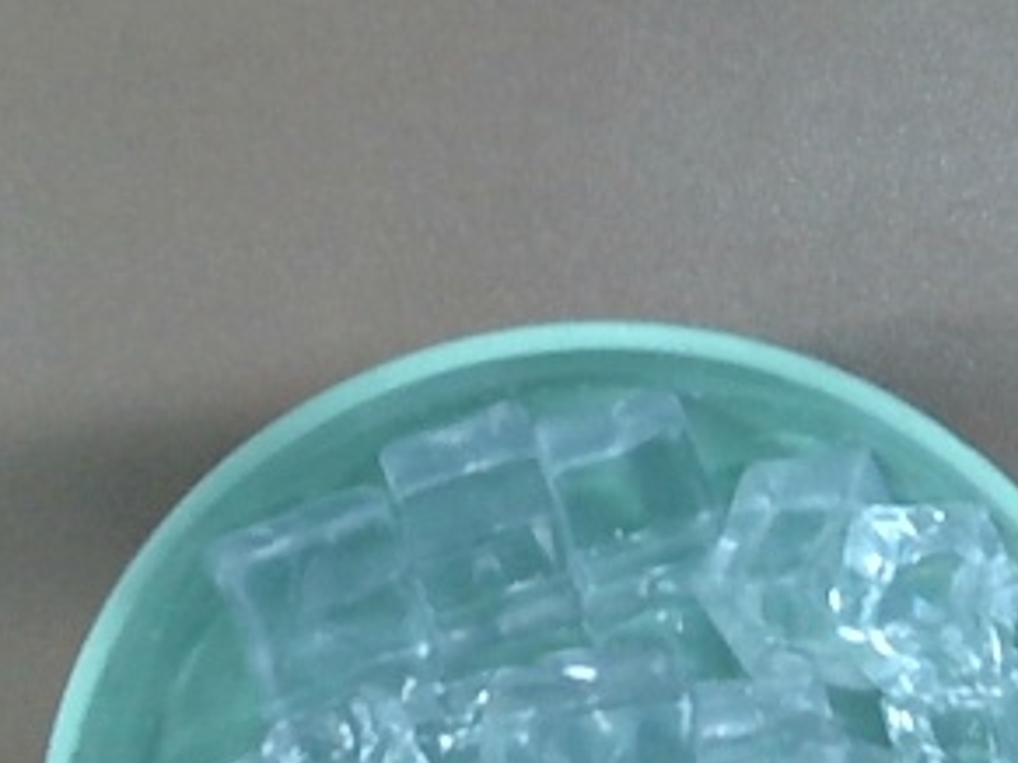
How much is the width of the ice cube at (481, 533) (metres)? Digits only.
0.019
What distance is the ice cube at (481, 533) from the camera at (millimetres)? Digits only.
168
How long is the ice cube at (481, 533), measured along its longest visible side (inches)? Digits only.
1.2
